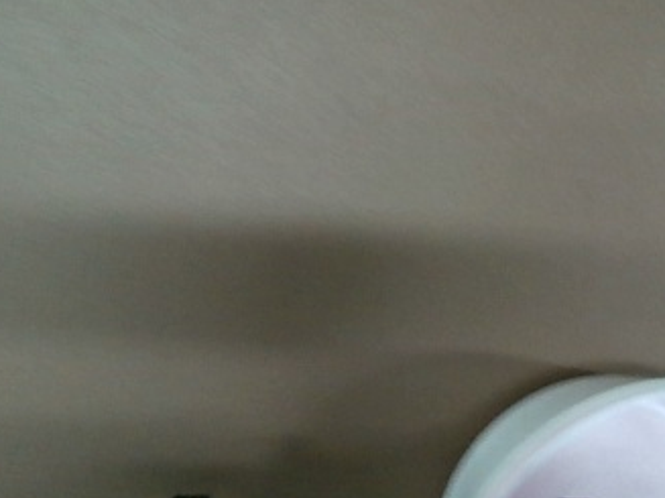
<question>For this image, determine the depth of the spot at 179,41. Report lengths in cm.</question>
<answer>20.8 cm.</answer>
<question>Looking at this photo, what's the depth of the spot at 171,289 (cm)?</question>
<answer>21.7 cm.</answer>
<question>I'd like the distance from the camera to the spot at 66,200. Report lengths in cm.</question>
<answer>21.1 cm.</answer>
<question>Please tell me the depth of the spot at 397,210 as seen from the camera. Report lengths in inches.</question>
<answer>8.7 in.</answer>
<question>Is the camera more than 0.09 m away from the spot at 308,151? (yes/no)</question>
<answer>Yes.</answer>
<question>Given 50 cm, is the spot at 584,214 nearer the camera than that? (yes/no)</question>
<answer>Yes.</answer>
